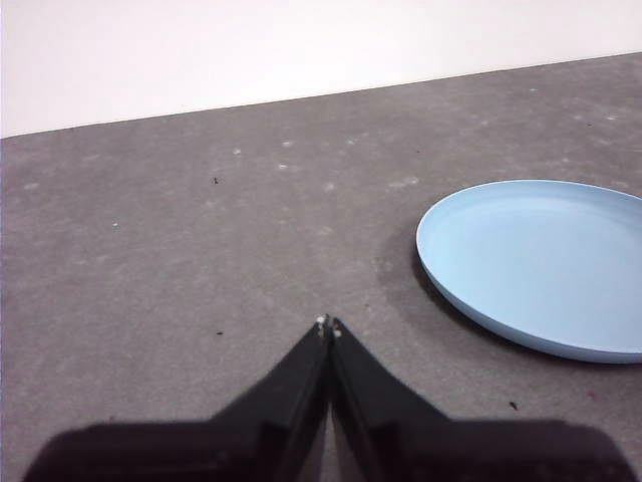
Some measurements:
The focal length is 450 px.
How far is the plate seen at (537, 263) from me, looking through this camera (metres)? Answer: ~0.334 metres.
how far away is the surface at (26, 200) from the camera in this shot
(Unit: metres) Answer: ~0.486 metres.
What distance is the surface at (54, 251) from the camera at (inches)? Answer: ~15.6 inches.
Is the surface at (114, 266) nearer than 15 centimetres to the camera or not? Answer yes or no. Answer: No.
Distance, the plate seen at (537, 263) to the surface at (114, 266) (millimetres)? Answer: ~328 millimetres.
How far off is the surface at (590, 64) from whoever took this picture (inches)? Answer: ~31.0 inches.
